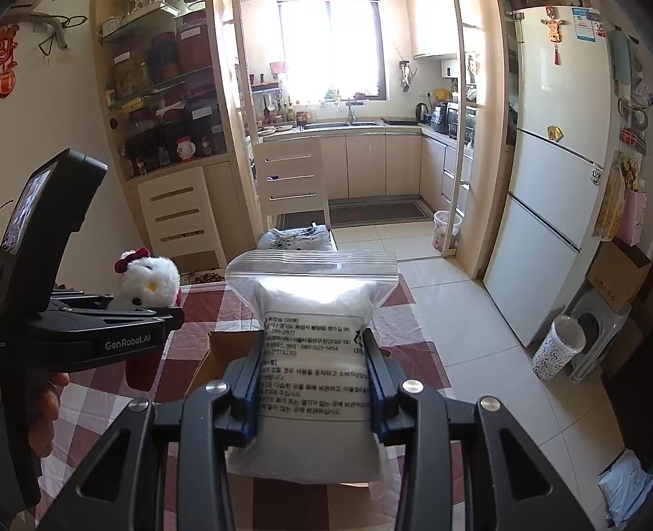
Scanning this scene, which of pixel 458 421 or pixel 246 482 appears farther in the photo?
pixel 246 482

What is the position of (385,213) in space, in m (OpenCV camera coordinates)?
(0.554, -0.484, 2.419)

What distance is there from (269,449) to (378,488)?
0.324m

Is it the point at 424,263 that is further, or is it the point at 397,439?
the point at 424,263

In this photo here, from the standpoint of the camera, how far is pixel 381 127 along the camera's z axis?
2196 millimetres

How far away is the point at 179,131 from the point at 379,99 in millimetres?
2313

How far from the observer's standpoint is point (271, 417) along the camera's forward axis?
80 mm

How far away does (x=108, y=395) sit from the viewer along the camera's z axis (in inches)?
14.40

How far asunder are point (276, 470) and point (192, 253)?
1280 mm

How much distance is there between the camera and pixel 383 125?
2.258m

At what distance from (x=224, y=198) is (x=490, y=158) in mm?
1433

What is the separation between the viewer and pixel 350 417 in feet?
0.270

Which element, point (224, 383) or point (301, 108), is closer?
point (224, 383)

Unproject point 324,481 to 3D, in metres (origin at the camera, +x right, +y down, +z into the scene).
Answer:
(0.000, 0.074, 0.070)

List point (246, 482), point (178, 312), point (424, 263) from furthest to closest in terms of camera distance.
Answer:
1. point (424, 263)
2. point (246, 482)
3. point (178, 312)

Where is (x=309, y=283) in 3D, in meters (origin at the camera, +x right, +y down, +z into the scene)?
(-0.008, 0.008, 0.121)

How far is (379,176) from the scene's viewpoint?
2.487 meters

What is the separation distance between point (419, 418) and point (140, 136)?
58.42 inches

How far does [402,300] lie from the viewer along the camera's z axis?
55.7 cm

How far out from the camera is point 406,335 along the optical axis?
48.2cm

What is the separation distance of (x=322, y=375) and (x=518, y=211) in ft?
4.845

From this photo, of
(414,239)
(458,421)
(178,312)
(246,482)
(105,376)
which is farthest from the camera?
(414,239)

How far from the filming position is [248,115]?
3.851 ft
